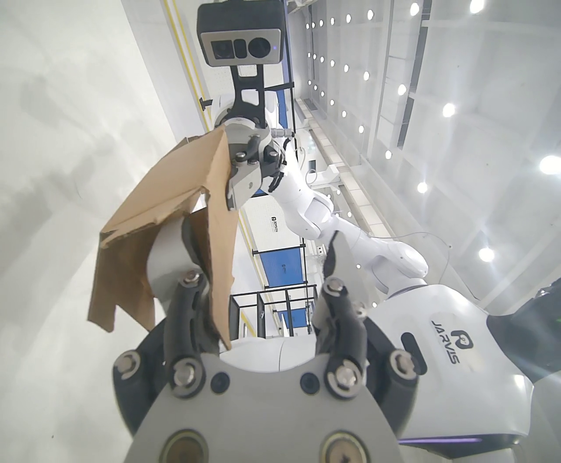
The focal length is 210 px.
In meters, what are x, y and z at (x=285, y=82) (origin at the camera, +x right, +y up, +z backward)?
(0.222, 1.891, -2.541)

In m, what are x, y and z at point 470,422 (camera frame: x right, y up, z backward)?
(0.302, -0.279, -0.271)

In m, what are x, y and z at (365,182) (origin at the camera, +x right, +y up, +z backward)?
(2.711, 1.477, -5.793)

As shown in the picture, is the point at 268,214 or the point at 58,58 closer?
the point at 58,58

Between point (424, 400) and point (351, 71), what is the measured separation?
693.4 cm

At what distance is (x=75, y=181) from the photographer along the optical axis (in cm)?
24.5

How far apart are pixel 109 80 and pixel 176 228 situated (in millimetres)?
392

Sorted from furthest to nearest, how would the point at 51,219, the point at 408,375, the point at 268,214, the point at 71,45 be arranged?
the point at 268,214 → the point at 71,45 → the point at 51,219 → the point at 408,375

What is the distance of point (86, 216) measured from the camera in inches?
10.14

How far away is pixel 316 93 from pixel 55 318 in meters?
8.275

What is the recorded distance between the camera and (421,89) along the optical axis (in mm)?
3639

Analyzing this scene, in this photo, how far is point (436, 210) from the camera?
3.973 meters

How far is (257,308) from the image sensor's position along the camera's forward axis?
257.0 cm

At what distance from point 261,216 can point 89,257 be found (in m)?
3.825

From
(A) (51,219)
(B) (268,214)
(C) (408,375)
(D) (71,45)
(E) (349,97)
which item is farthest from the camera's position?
(E) (349,97)

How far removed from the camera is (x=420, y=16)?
3196mm

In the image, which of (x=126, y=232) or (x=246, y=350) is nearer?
(x=126, y=232)

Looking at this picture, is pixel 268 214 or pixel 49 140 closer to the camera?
pixel 49 140

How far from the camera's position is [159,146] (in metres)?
0.458

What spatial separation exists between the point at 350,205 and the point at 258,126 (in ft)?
20.867

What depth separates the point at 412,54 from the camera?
3.621 m

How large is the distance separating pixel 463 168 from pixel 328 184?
345.0 cm

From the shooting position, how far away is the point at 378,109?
188.02 inches
